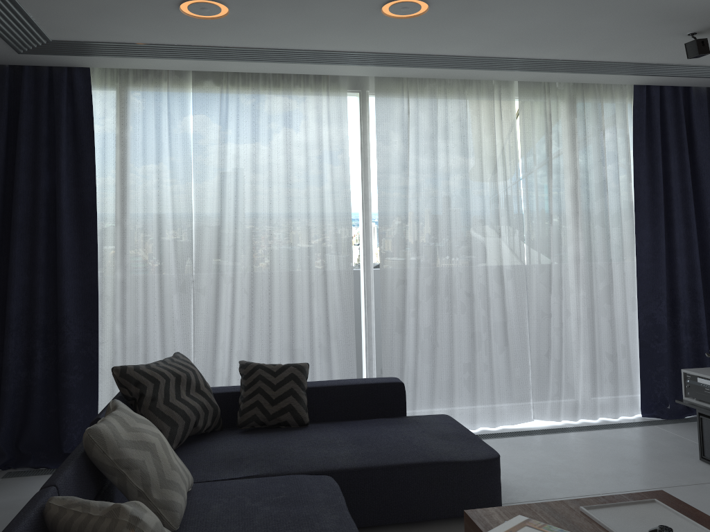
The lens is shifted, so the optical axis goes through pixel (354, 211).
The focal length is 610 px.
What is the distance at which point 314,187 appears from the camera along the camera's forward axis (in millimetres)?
4393

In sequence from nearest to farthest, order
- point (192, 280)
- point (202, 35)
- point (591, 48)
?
point (202, 35)
point (591, 48)
point (192, 280)

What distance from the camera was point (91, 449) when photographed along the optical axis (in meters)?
2.09

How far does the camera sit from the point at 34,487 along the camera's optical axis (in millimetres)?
3471

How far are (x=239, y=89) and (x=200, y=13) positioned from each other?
114cm

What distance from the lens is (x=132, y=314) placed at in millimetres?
4091

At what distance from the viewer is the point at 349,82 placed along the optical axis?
4.55 m

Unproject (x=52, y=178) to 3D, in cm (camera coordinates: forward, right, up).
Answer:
(404, -199, 22)

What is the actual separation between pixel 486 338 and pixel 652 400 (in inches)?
55.9

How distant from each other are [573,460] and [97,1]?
371 centimetres

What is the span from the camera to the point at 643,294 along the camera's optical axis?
470 centimetres

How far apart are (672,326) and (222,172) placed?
362 centimetres

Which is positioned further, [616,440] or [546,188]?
[546,188]

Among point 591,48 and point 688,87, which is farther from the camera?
point 688,87

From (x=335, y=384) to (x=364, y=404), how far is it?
21 centimetres

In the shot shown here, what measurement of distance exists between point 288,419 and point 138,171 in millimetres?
1989

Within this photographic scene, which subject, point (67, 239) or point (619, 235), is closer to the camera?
point (67, 239)

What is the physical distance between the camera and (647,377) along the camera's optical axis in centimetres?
466

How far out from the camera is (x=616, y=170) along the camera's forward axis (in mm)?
4739

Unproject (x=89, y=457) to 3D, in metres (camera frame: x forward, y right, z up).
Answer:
(2.11, -0.91, -0.85)

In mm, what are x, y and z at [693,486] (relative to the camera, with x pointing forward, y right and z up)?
(3257, 1801, -1465)

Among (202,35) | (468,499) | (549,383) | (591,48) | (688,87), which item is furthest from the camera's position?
(688,87)

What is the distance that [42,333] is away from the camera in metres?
3.91
